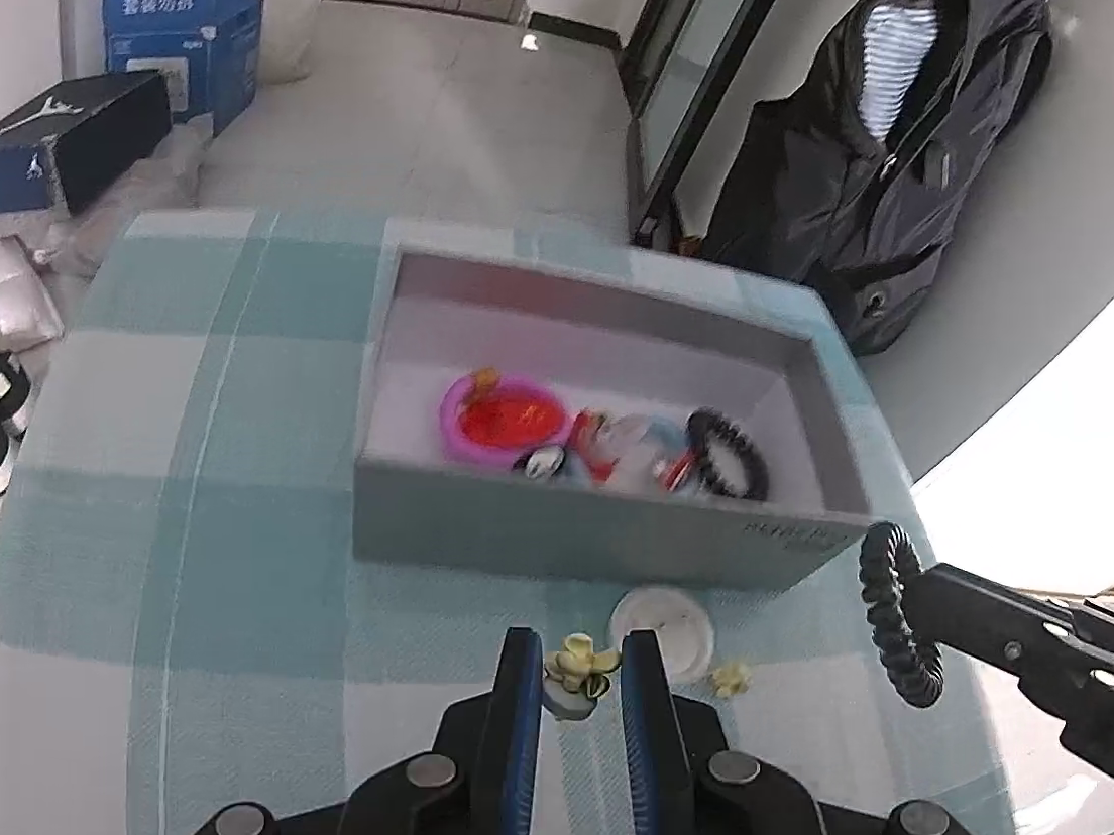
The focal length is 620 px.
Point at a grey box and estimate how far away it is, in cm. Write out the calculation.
Location: (614, 347)
Edges: (602, 579), (633, 288)
Apparent span = √((633 − 602)² + (579 − 288)²) = 293 px
Physical span ≈ 11.5 cm
Depth = focal length × physical span ÷ apparent span = 620 × 11.5 ÷ 293 = 24.3 cm
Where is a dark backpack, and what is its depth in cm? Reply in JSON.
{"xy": [932, 65], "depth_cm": 34.9}
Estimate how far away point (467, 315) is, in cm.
23.8
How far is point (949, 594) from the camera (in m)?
0.15
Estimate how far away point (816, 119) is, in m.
0.40
